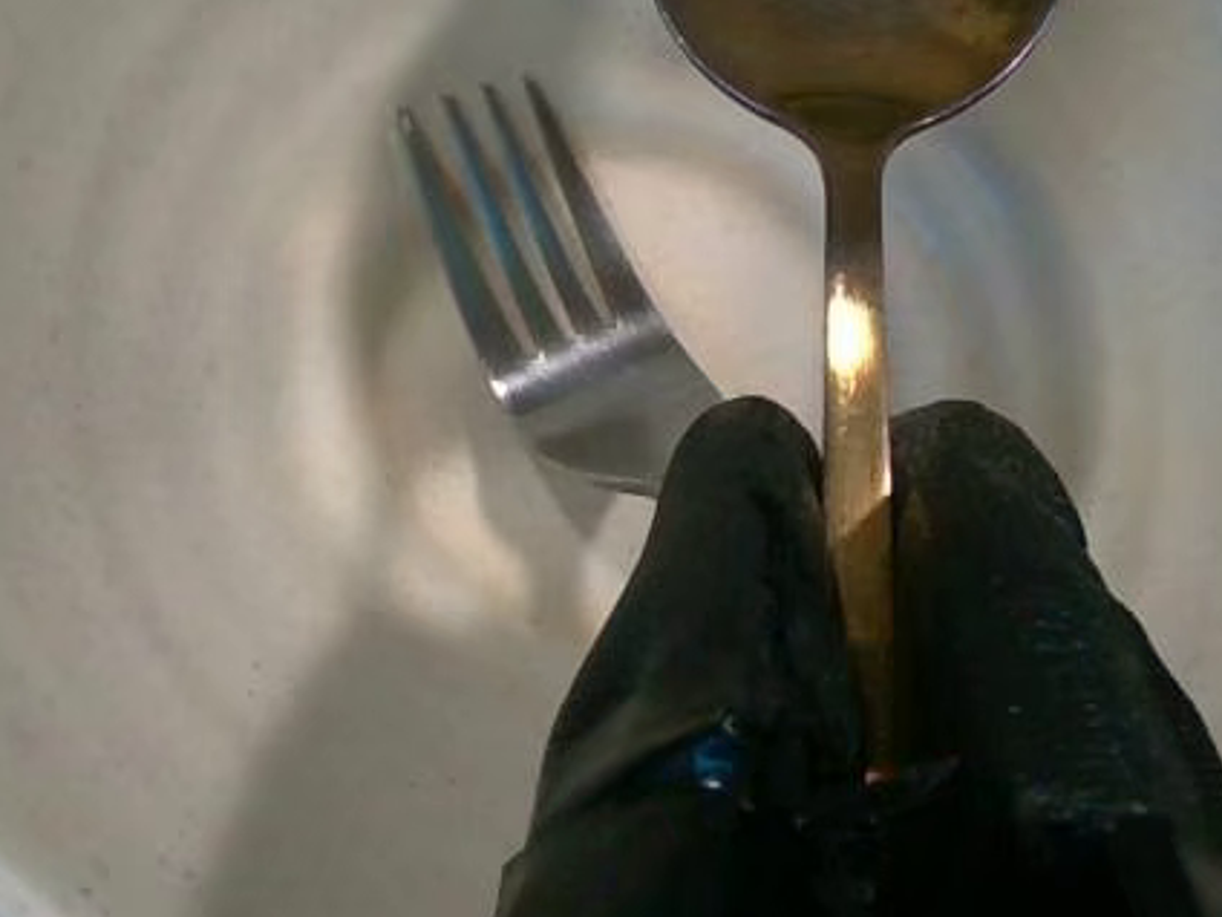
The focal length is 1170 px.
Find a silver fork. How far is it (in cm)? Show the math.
Location: (592, 373)
Edge pixels: (472, 333), (622, 246)
Apparent size = sqrt((622 - 472)^2 + (333 - 246)^2) = 173 px
Real size ≈ 2.2 cm
Depth = focal length * real size / apparent size = 1170 * 2.2 / 173 = 14.9 cm
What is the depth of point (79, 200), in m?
0.11
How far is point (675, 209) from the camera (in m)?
0.15
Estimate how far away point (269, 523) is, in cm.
12.7
